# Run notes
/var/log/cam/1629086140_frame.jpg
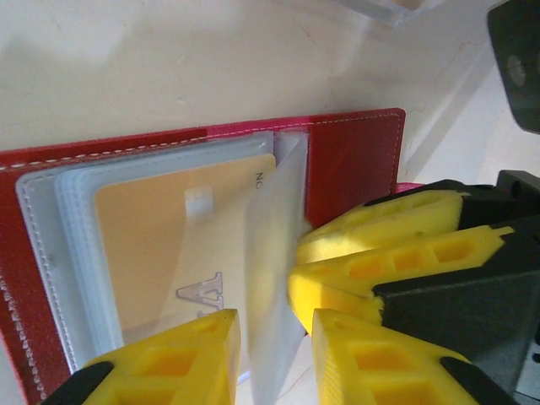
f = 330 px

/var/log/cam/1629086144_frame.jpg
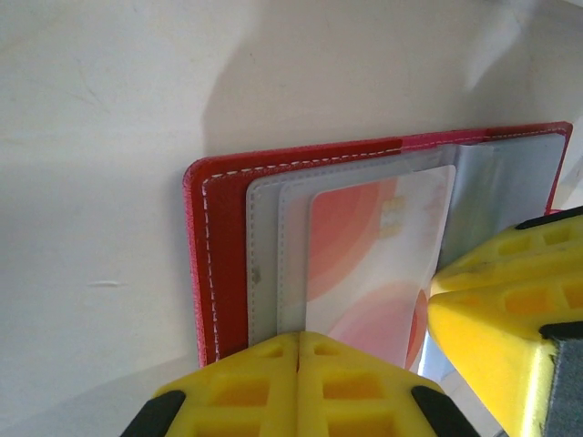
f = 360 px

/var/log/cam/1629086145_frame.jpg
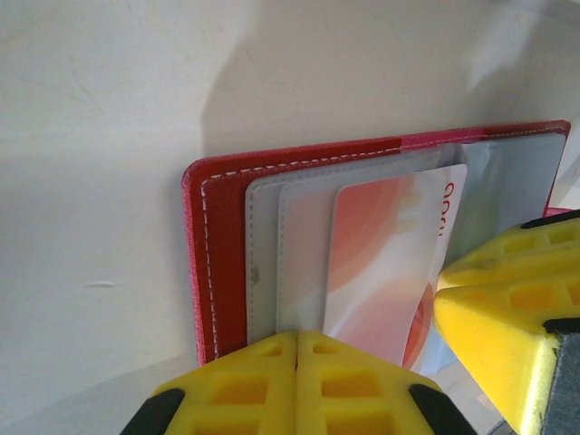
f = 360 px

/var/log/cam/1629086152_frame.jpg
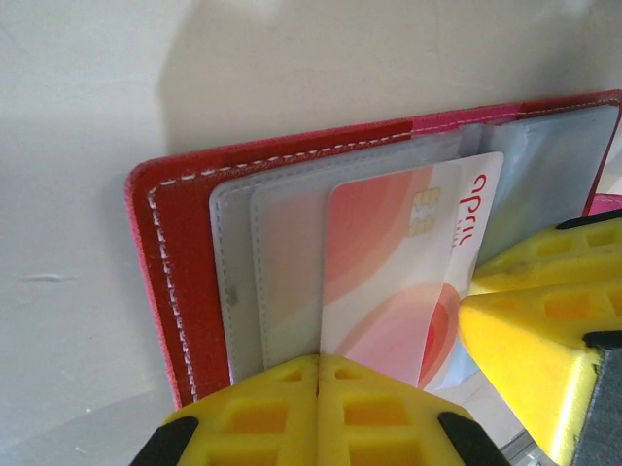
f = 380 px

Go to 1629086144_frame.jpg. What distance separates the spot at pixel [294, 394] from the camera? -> About 6.2 cm
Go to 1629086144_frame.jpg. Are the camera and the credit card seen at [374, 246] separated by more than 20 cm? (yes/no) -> No
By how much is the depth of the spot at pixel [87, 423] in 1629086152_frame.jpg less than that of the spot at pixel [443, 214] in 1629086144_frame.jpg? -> 3.8 cm
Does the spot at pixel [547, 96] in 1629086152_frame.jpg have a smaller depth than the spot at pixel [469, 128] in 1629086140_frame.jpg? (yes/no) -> Yes
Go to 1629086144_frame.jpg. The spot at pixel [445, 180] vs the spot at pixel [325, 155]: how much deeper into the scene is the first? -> About 2.5 cm
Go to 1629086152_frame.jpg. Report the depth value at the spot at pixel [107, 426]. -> About 7.7 cm
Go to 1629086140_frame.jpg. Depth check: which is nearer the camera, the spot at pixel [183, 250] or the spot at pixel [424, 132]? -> The spot at pixel [183, 250]
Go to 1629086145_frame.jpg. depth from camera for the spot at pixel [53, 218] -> About 5.9 cm
